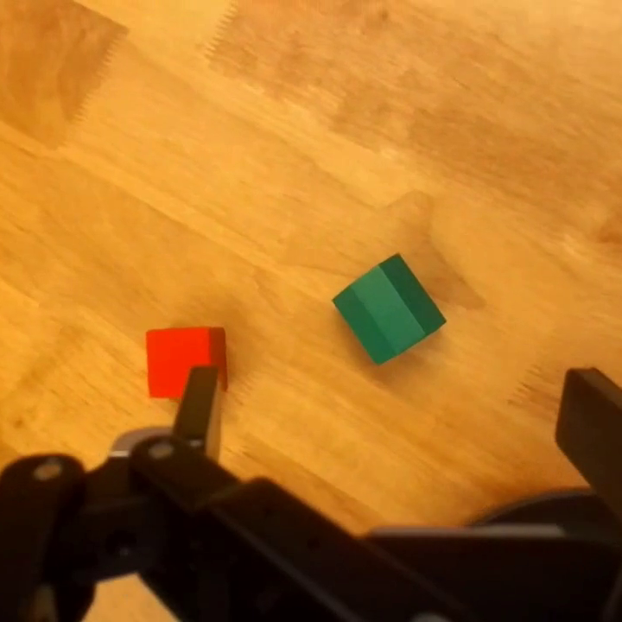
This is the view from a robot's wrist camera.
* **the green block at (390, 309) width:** 1.4 inches
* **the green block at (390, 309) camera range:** 10.9 inches
